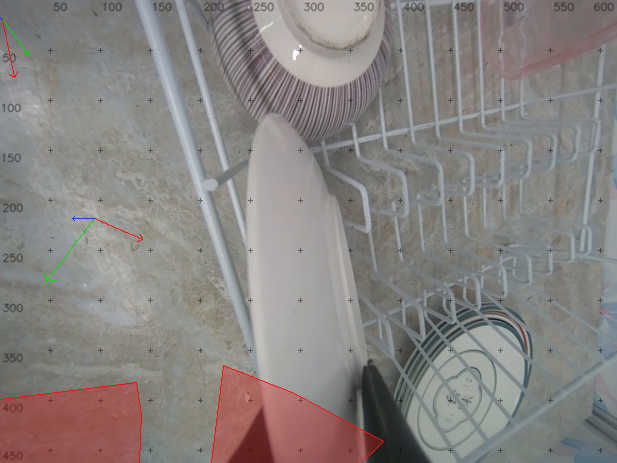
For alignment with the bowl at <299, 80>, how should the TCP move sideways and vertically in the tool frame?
1.3 cm to the left / 9.3 cm up

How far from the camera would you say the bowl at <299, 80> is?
~12.8 cm

